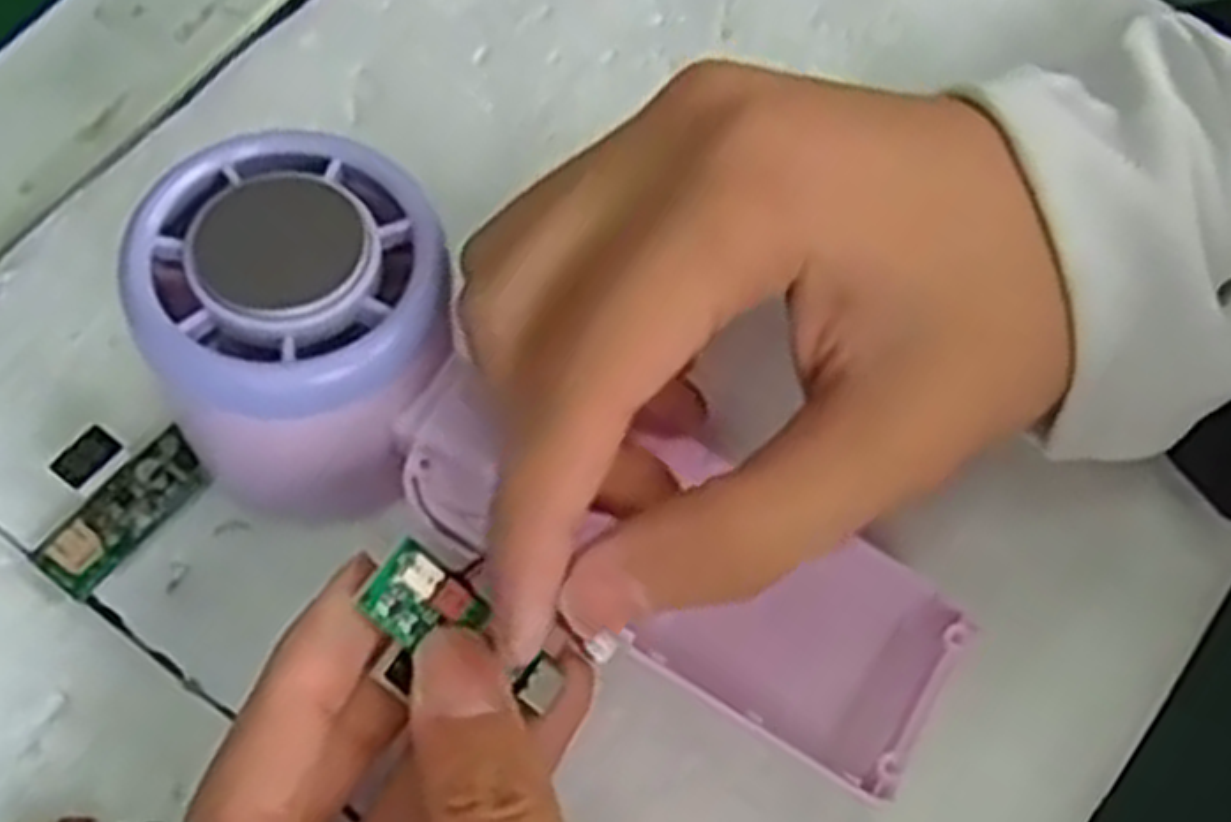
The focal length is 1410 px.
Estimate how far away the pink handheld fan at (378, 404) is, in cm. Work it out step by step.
Edges: (143, 197), (894, 785)
True size ≈ 18.1 cm
Size in the image = √((894 − 143)² + (785 − 197)²) = 954 px
Depth = focal length × true size / size in the image = 1410 × 18.1 / 954 = 26.8 cm
